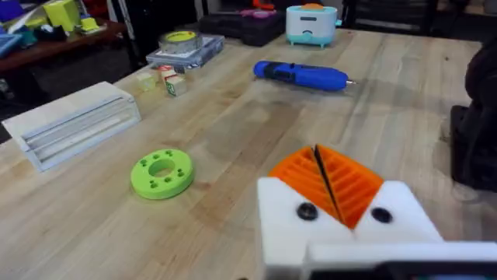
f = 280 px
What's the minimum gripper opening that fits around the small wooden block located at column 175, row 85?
4.1 centimetres

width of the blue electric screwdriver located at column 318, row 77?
4.3 centimetres

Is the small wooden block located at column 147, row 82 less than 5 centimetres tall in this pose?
yes

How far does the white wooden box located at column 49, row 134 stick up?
5.5 centimetres

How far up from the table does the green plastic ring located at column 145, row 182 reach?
2.1 centimetres

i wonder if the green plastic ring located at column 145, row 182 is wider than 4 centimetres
yes

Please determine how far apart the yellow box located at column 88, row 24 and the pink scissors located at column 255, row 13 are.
102.2 centimetres

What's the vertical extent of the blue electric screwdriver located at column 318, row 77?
4.1 centimetres

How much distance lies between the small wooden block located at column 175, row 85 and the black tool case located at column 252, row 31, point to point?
31.6 centimetres

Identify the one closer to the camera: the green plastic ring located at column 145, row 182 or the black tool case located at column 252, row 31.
the green plastic ring

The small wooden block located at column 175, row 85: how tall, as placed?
3.2 centimetres

